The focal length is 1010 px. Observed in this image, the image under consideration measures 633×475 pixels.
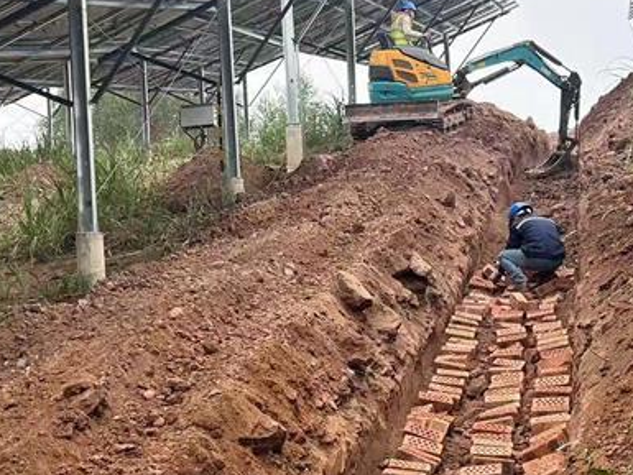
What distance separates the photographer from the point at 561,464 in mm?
4925

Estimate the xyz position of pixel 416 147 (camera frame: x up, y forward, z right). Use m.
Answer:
(1.12, 12.91, 1.27)

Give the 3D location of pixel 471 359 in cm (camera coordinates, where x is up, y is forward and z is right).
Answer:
(-95, 779, 121)

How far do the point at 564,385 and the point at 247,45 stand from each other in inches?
628

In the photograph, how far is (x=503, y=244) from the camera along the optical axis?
12022mm

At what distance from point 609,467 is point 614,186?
20.2ft

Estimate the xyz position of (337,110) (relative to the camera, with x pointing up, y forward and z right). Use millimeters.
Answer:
(2131, 17572, 370)

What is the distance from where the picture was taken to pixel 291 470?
17.6 ft

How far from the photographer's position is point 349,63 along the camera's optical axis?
20227 mm

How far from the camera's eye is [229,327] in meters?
6.46

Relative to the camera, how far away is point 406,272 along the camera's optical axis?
8.57 m

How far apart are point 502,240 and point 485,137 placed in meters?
4.17

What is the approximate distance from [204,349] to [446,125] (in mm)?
9155

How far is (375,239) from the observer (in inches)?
347

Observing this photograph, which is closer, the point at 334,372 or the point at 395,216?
the point at 334,372

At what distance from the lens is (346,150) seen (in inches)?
572

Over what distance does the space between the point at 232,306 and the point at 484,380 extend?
1.97 meters

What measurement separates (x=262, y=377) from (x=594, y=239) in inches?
145

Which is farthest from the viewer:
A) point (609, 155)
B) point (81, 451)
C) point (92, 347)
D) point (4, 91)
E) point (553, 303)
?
point (4, 91)

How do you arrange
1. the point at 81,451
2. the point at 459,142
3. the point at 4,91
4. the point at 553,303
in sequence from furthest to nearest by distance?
the point at 4,91 → the point at 459,142 → the point at 553,303 → the point at 81,451

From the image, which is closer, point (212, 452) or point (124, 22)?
point (212, 452)

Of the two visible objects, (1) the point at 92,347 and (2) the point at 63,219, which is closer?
(1) the point at 92,347

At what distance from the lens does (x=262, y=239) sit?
346 inches
